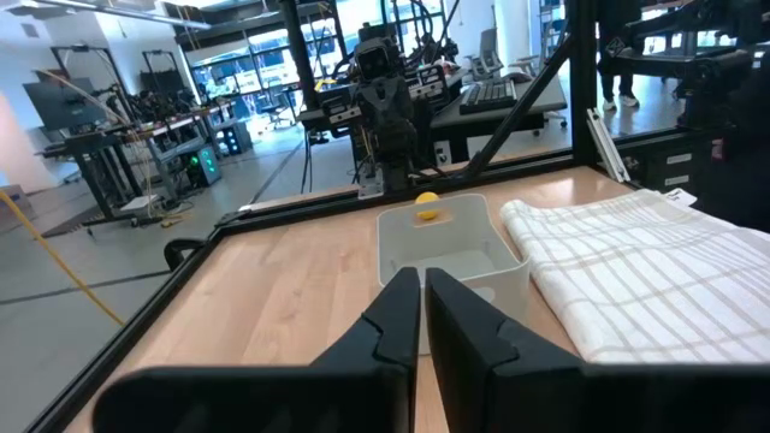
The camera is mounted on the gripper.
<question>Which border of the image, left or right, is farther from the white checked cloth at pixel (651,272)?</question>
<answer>left</answer>
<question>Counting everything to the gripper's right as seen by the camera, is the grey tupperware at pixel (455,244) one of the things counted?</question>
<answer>yes</answer>
